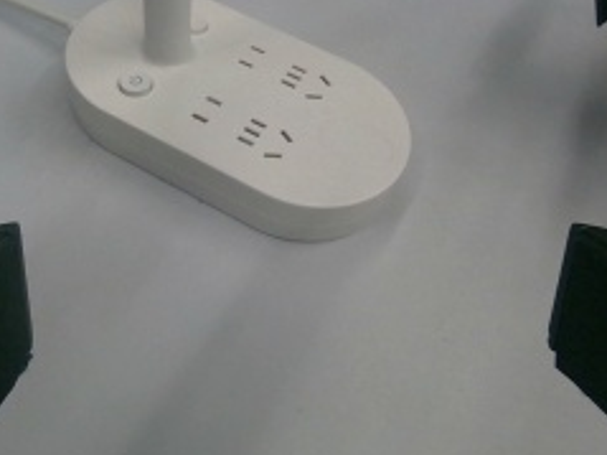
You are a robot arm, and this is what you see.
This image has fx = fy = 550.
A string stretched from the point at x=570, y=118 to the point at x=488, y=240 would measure 11 centimetres.
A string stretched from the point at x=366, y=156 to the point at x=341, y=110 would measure 3 centimetres.
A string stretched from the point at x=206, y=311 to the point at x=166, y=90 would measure 11 centimetres.
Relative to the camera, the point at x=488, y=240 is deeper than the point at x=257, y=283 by 4 centimetres.
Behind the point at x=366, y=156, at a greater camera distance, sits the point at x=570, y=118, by 9 centimetres.
